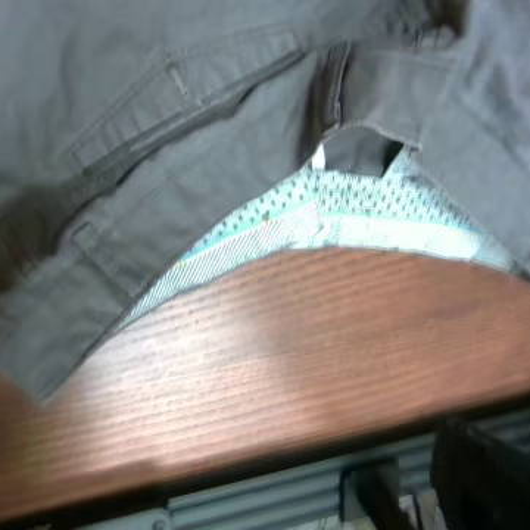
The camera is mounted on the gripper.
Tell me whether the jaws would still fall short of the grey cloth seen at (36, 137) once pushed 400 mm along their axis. Nope.
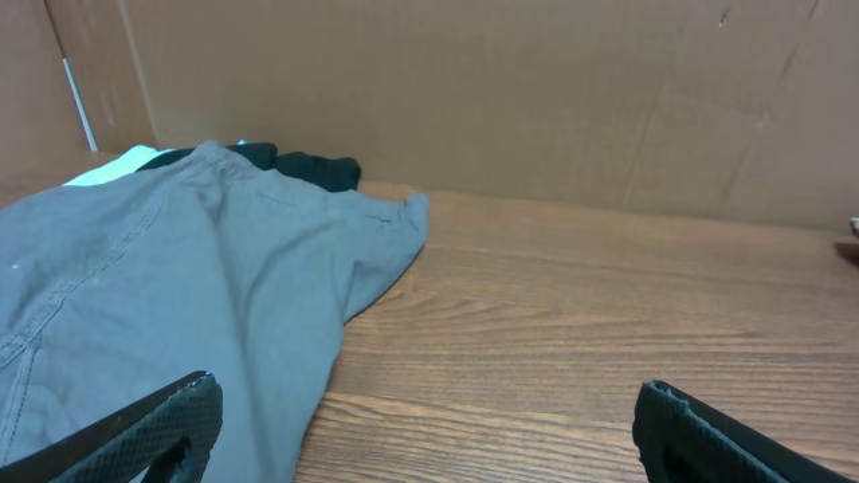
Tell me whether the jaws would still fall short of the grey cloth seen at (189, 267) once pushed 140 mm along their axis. Yep.
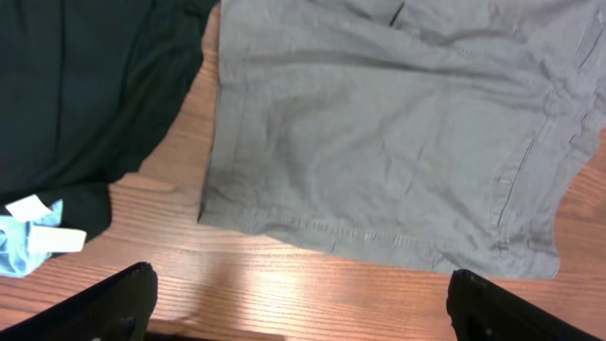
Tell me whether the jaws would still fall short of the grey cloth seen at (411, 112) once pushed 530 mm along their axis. Nope.
